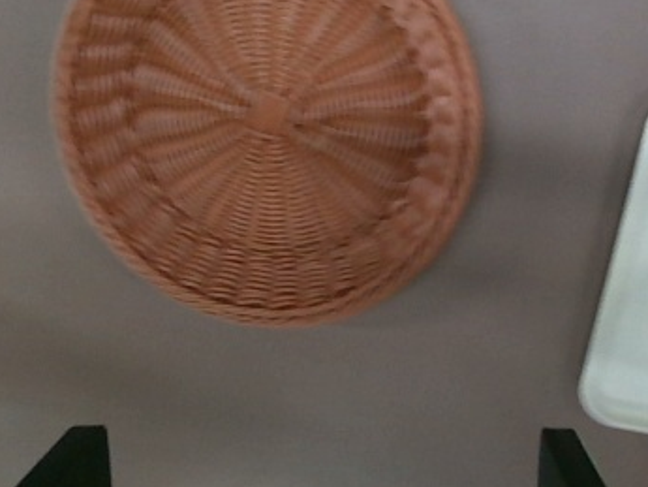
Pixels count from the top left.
My camera shows the round basket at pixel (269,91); should I move up or down in this frame to point straight at it?
Answer:
It's up.
How far should the hand move laterally to line up with the round basket? No need to be exact.
Answer:
That's 7 centimeters to the left.
